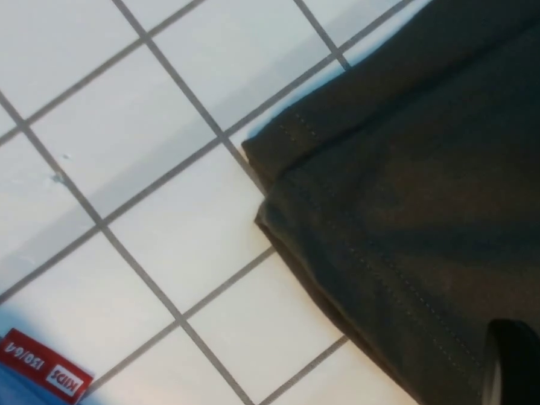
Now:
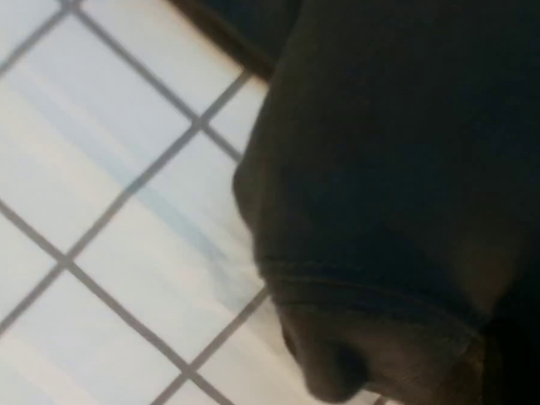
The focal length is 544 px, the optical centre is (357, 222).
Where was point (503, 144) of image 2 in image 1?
out of view
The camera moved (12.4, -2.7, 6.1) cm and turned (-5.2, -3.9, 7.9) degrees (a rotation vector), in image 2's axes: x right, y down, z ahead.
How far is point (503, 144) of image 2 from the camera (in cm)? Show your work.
Same point in image 1: out of view, so can't triangulate
Depth: about 11.9 cm
